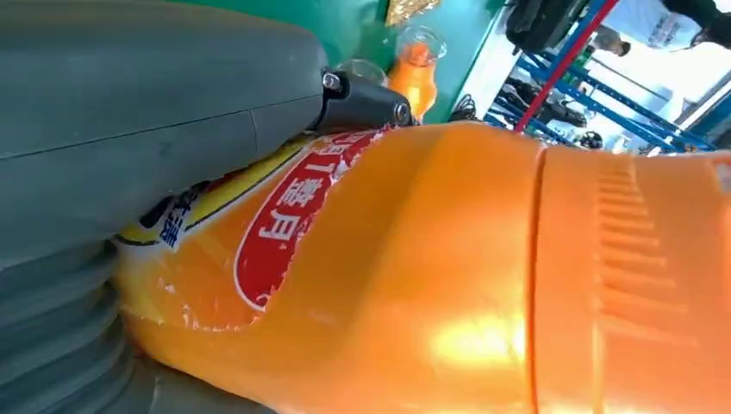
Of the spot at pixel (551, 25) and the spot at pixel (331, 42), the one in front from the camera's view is the spot at pixel (331, 42).
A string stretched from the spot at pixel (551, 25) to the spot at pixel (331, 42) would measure 644 mm.
